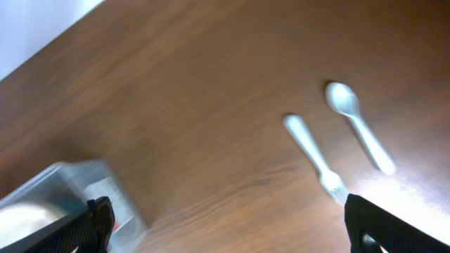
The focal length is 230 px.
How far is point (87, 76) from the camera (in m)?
0.423
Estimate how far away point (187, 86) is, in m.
0.393
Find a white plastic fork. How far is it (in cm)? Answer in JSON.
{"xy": [332, 183], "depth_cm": 36.1}
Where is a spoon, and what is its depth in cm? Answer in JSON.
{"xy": [341, 97], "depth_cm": 34.9}
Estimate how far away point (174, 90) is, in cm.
39.7
